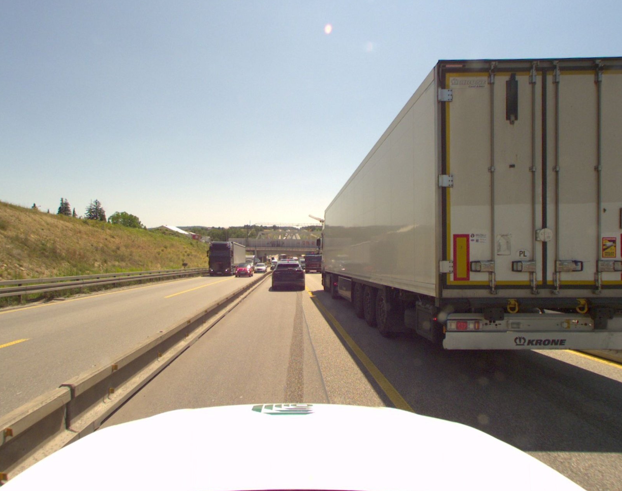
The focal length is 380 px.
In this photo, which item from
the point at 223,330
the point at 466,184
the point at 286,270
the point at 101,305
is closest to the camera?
the point at 466,184

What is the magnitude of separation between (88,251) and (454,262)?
32827 mm

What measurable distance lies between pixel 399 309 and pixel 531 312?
1.96 m

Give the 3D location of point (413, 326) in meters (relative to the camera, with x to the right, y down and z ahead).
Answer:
(1.65, 1.29, 6.21)

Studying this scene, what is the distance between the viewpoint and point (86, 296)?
53.6 feet

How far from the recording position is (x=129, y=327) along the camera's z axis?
8.64 meters

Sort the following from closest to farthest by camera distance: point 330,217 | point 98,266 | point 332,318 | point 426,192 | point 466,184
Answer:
1. point 466,184
2. point 426,192
3. point 332,318
4. point 330,217
5. point 98,266

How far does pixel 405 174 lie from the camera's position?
239 inches

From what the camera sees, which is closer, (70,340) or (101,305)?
(70,340)

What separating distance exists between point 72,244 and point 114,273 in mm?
8016

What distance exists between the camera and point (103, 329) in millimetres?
8224

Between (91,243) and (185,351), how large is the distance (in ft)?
105

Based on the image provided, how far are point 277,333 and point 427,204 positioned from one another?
4.33m

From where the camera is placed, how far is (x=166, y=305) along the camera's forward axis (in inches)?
524

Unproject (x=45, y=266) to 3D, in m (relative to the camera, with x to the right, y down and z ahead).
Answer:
(-16.45, 1.25, 21.93)

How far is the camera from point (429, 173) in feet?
16.3

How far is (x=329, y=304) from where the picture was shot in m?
13.8

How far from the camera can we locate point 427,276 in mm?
5149

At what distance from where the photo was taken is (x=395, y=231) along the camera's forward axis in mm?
6574

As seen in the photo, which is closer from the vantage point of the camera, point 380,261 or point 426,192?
point 426,192

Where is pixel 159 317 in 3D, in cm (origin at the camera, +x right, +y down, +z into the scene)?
(-422, 199, 1010)

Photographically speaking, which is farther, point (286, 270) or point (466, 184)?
point (286, 270)

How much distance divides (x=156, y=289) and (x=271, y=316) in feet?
43.8
